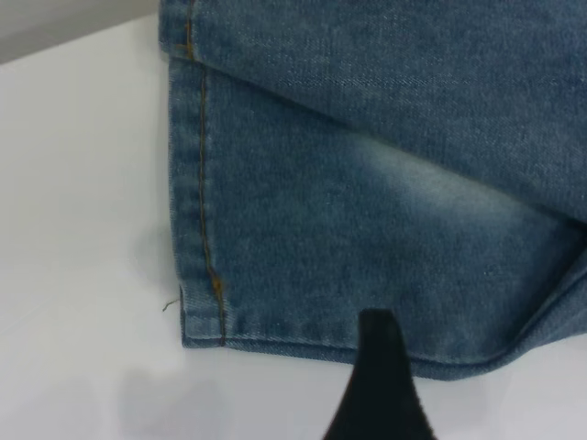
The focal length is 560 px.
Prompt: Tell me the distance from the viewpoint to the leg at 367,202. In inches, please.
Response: 9.7 in

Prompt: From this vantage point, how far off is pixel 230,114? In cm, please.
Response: 24.6 cm

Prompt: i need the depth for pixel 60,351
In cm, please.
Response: 23.1 cm

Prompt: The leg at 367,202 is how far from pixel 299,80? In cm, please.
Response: 6.0 cm

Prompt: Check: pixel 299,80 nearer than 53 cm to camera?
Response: Yes

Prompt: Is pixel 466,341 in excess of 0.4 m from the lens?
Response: No

